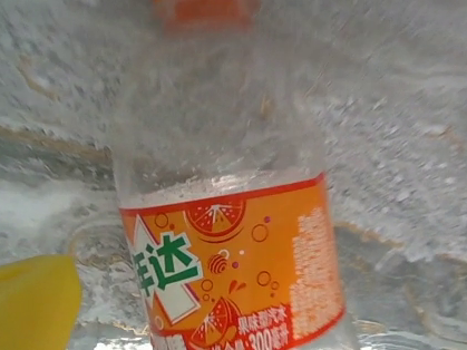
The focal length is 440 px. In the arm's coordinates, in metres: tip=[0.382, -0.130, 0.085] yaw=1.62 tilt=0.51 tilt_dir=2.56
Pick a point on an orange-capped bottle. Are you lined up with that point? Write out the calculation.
Orange-capped bottle: pixel (230, 262)
Going straight down, the gripper lands at: (277, 258)
Offset right in the picture ≈ -0.012 m
Offset up in the picture ≈ 0.001 m
Picture right, in the arm's axes = (cos(yaw), sin(yaw)) = (cos(1.62), sin(1.62)) = (-0.049, 0.999)
Picture up, in the arm's axes = (-sin(yaw), cos(yaw)) = (-0.999, -0.049)
Move = offset right × picture right + offset up × picture up = -0.012 × (-0.049, 0.999) + 0.001 × (-0.999, -0.049) = (0.000, -0.012) m
Goal = tip + move = (0.382, -0.130) + (0.000, -0.012) = (0.382, -0.142) m
Length of the move = √(0.000² + (-0.012)²) = 0.012 m
Lined up (within 0.02 m)? 0.012 < 0.02, so yes
